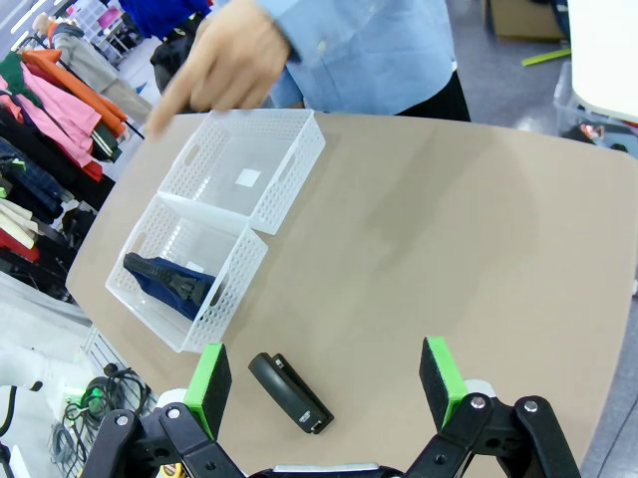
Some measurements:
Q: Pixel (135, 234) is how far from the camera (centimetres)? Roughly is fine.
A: 65
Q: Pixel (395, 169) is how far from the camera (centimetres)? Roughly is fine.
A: 53
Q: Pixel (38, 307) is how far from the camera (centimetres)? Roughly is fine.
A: 160
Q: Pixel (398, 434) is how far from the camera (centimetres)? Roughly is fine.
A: 36
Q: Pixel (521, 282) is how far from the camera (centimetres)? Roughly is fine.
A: 38
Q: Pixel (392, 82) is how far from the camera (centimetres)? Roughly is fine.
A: 59
